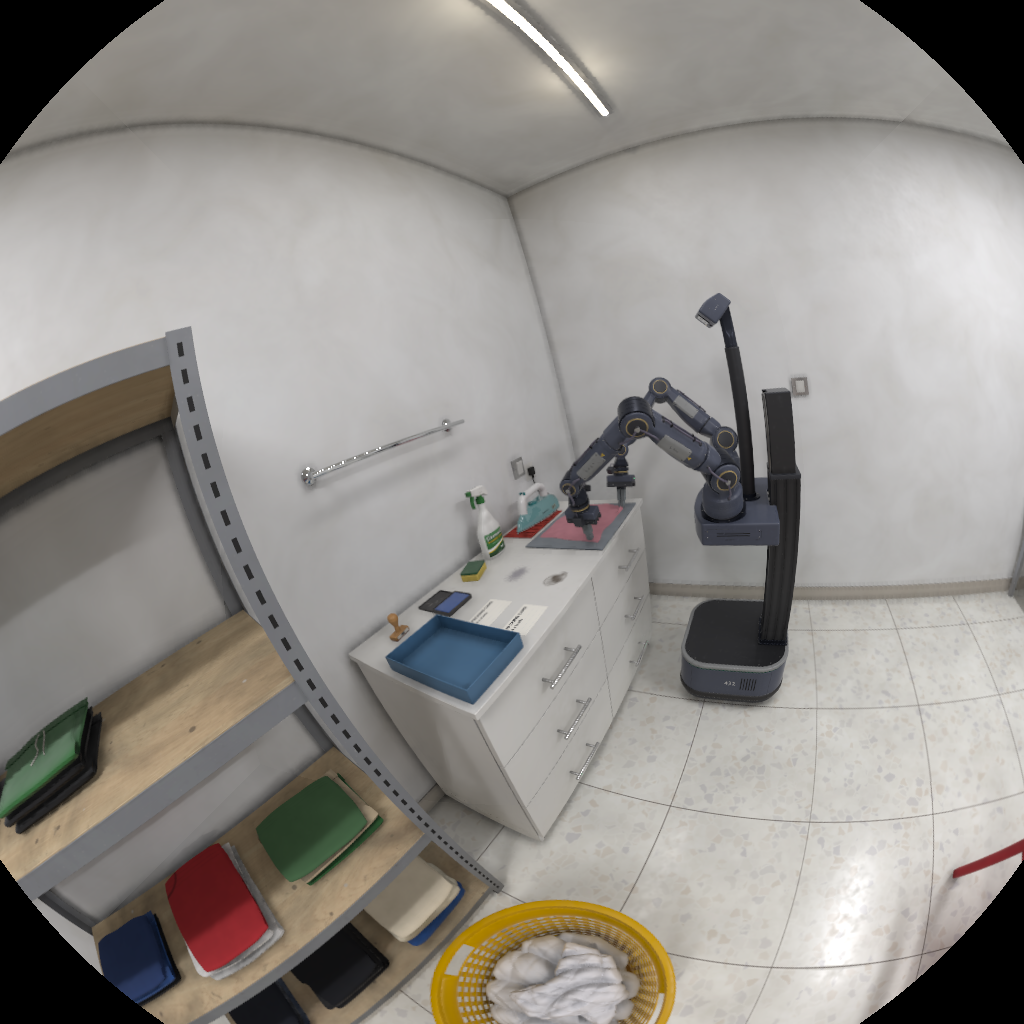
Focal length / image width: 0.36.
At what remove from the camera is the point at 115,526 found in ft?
1.558

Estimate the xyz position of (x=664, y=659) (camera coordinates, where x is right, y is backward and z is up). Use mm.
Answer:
(767, -1670, -742)

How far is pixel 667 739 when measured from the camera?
122.7cm

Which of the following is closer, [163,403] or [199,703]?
[199,703]

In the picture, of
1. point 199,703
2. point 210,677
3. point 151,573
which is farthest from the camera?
point 151,573

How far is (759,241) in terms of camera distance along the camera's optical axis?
1134mm

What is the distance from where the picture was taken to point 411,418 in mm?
1195

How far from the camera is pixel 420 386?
122.4 centimetres

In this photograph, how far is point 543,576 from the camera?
3.758ft

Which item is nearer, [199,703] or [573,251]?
[199,703]

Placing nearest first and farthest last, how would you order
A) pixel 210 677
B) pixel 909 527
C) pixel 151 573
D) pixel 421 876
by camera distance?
1. pixel 210 677
2. pixel 151 573
3. pixel 421 876
4. pixel 909 527

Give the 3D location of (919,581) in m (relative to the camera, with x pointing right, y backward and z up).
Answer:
(2.296, -1.161, -0.392)

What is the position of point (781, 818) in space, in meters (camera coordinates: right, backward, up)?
(0.900, -0.704, -1.024)

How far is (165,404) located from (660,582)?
7.920ft

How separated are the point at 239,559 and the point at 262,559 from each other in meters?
0.491

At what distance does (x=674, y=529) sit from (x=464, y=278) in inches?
66.90

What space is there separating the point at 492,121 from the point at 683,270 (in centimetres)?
112.0

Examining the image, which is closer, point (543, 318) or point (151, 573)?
point (151, 573)

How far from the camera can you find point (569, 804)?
1074mm

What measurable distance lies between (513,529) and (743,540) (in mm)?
921

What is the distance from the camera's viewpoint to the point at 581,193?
57.48 inches

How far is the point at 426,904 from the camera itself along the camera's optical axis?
0.600m

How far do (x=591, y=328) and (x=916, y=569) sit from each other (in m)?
2.319
